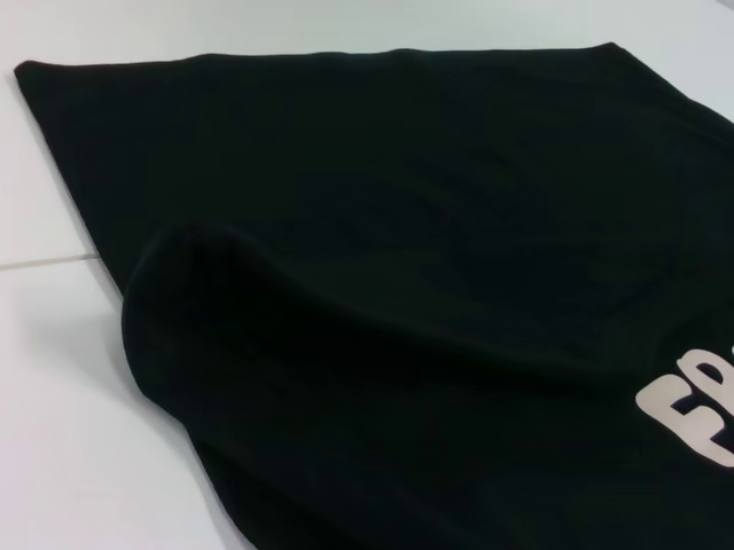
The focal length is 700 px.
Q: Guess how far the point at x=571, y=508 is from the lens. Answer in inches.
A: 9.2 in
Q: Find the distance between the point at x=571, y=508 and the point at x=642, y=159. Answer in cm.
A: 29.1 cm
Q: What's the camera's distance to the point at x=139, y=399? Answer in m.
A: 0.239 m
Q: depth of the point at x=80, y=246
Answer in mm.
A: 290 mm
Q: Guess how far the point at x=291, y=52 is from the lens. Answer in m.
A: 0.476 m
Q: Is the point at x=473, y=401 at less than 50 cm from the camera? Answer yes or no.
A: Yes
